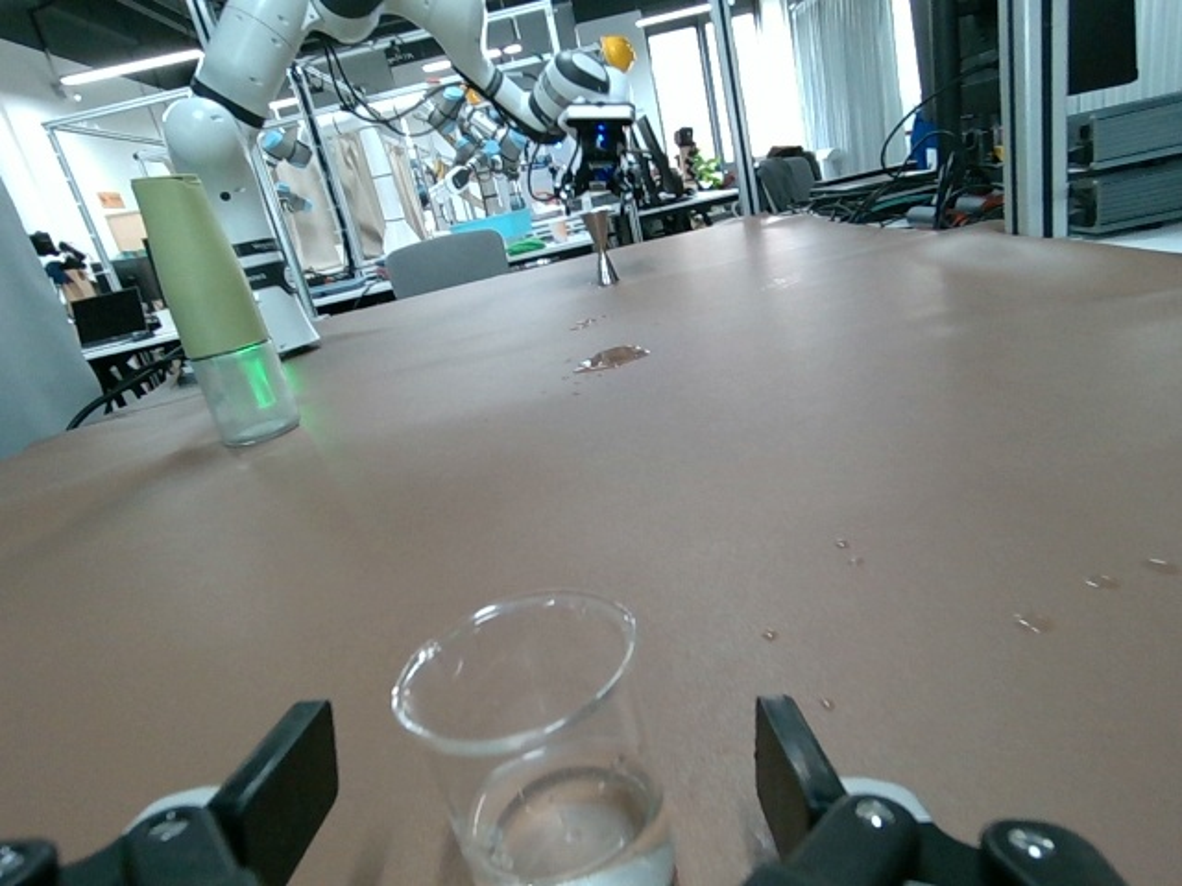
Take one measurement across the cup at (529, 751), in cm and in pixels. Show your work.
Physical span: about 5.9 cm
Edge pixels: (433, 768), (641, 733)
Span in the image = sqrt((641 - 433)^2 + (768 - 733)^2) = 211 px
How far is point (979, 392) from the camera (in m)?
0.385
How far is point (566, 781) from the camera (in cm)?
19.1
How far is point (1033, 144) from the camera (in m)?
0.658
